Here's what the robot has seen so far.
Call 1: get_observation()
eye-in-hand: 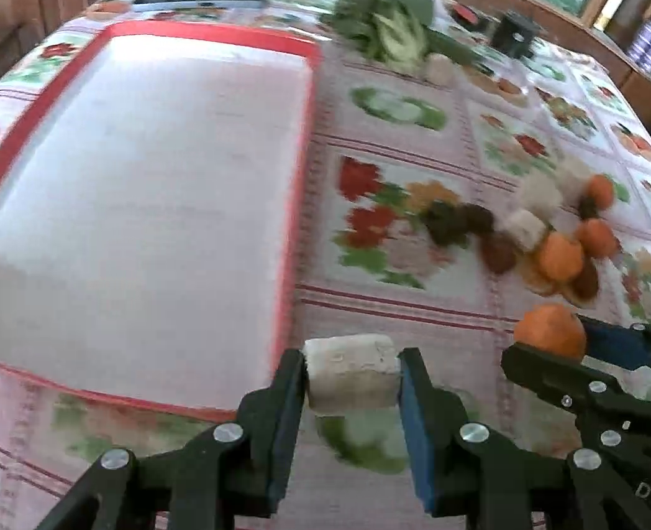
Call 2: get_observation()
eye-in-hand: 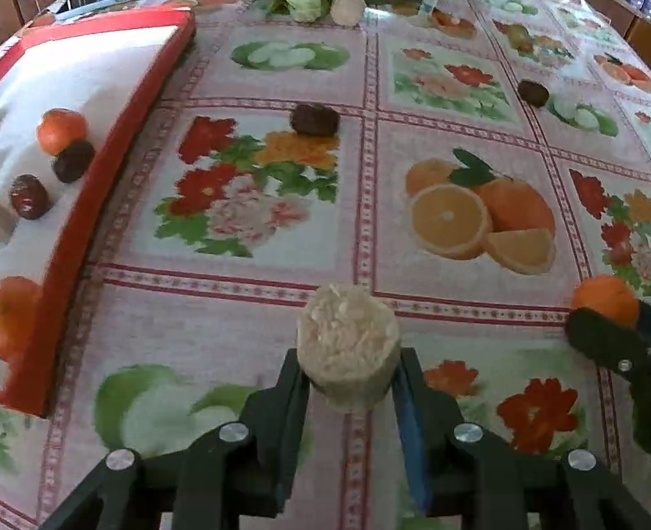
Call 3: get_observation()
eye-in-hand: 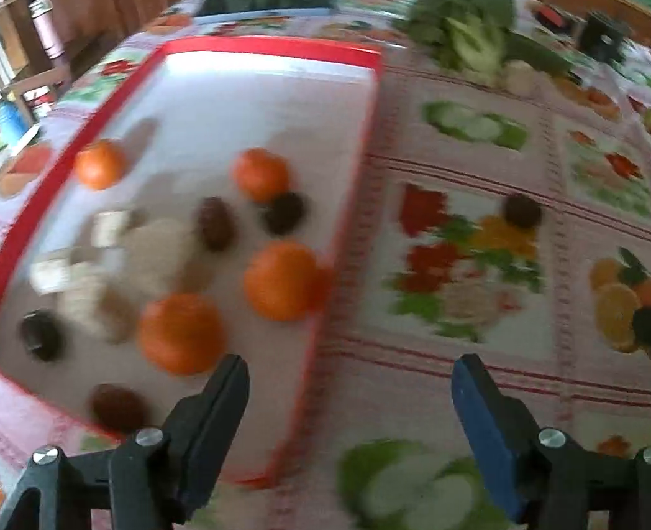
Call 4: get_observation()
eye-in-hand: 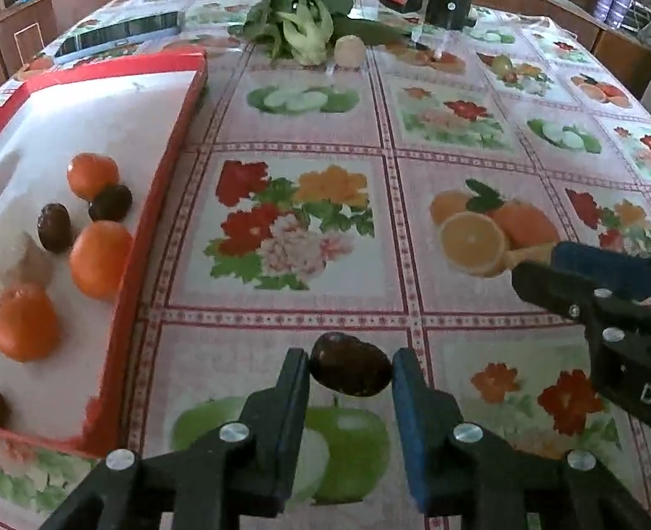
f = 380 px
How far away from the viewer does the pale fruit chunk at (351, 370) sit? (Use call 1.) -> Around 107 mm
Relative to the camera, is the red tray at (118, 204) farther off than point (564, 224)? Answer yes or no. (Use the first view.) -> No
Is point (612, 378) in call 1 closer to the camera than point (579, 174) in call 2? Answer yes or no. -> Yes
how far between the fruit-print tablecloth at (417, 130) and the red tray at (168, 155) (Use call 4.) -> Around 172 mm
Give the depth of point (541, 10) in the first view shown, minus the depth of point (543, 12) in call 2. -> 596 mm
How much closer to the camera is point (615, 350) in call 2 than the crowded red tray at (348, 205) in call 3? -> 68 mm
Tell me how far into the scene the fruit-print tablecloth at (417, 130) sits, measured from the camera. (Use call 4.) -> Around 260 mm
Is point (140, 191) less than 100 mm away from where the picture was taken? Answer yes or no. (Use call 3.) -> No
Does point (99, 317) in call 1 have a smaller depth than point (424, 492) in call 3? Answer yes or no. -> No
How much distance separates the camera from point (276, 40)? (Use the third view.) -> Around 271 mm
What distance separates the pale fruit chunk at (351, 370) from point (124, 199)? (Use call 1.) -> Around 172 mm
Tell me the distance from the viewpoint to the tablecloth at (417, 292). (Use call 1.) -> Around 209 mm
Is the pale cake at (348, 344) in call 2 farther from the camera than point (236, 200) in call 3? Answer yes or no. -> No
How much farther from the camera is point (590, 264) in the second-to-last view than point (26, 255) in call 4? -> 47 mm
